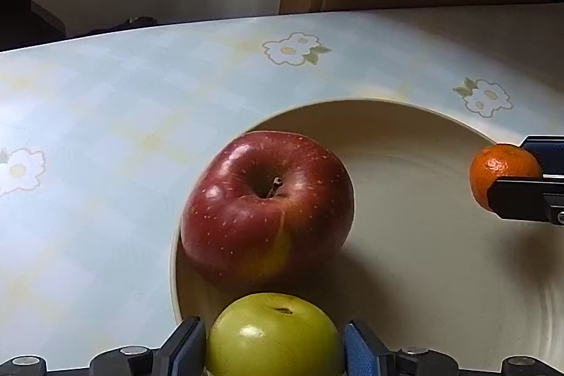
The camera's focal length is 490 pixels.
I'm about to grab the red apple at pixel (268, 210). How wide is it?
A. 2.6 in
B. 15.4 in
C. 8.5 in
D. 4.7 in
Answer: A. 2.6 in
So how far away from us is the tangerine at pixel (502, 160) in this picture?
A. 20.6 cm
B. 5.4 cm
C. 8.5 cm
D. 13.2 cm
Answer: A. 20.6 cm
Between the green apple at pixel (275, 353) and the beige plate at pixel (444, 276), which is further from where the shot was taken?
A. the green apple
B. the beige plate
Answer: B. the beige plate
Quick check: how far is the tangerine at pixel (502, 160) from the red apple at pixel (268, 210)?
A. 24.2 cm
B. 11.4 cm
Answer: B. 11.4 cm
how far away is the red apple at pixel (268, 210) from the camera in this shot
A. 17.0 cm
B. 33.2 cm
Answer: A. 17.0 cm
